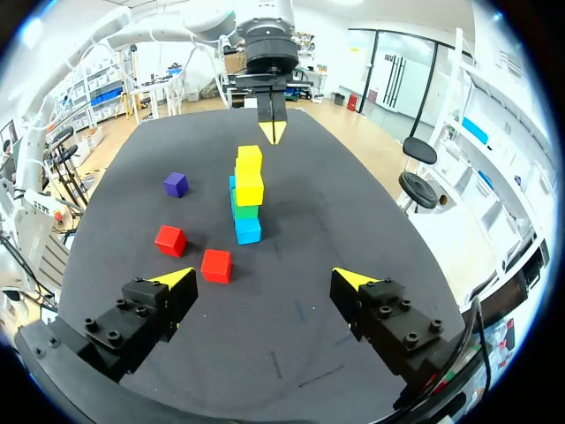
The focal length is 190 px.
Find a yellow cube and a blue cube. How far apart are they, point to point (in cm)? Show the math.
Yellow cube: at (250, 189), depth ≈ 20.6 cm
Blue cube: at (248, 229), depth ≈ 23.9 cm
Offset in the image plane ≈ 4.9 cm
Depth offset = 23.9 − 20.6 = 3.3 cm
Straight-line distance = √(offset in the image plane² + depth offset²) = √(4.9² + 3.3²) = 5.9 cm
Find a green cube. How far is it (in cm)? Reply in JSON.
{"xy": [244, 212], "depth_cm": 23.6}
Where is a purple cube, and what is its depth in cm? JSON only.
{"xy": [175, 185], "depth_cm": 28.2}
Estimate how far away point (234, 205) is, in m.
0.252
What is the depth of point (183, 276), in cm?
9.0
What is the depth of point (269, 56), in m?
0.164
